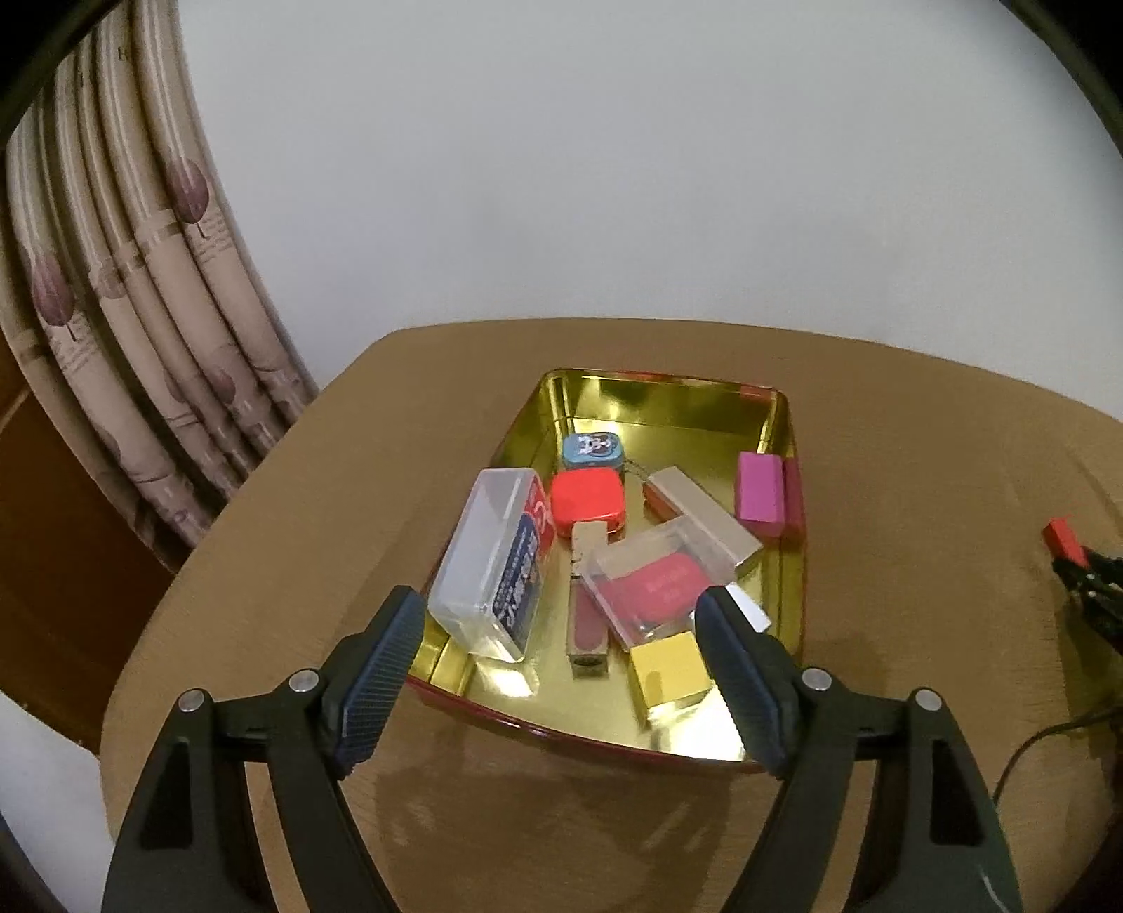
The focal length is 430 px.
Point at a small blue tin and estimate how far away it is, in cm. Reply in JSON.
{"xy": [594, 451], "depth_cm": 28.3}
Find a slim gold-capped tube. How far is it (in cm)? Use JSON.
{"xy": [586, 618], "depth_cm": 20.5}
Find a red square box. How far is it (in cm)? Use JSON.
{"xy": [589, 498], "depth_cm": 25.5}
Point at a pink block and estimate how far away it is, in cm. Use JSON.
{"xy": [759, 487], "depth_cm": 24.3}
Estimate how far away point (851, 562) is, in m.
0.21
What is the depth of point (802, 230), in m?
0.33
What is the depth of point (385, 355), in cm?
51.9
